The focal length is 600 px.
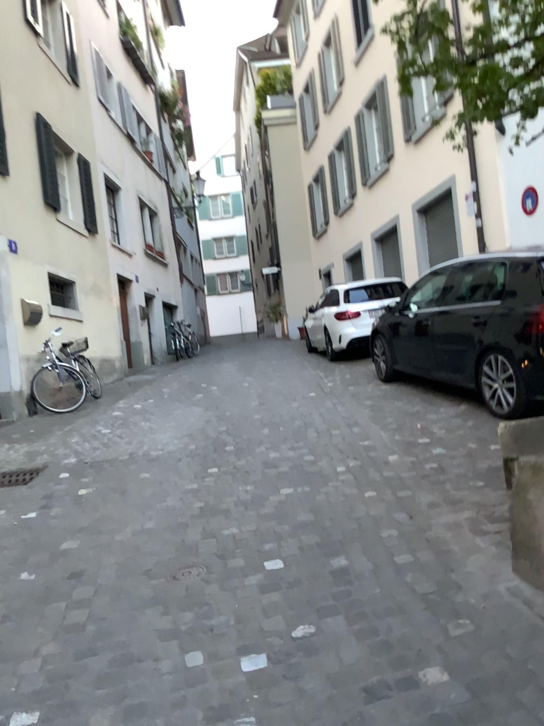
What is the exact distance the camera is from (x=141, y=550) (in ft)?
10.0

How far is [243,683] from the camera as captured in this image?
6.38ft

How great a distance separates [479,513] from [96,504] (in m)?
2.30

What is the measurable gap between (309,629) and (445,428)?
2628 mm

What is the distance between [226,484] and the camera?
155 inches

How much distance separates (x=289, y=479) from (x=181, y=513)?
0.76 m

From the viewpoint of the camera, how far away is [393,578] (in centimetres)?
244

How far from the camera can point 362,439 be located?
4562 millimetres

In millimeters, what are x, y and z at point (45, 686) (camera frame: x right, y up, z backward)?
(-774, -1137, -2066)

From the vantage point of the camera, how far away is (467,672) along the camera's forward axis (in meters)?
1.86

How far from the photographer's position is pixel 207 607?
2.42m

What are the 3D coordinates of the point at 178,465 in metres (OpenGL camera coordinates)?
(-0.69, -0.83, -4.52)

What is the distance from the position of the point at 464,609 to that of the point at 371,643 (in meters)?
0.38

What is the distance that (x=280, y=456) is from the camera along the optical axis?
4.43 metres

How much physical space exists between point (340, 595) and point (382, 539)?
52 cm

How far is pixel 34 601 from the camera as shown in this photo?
8.73 feet

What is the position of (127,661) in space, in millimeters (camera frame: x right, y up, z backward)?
(-512, -1091, -2148)
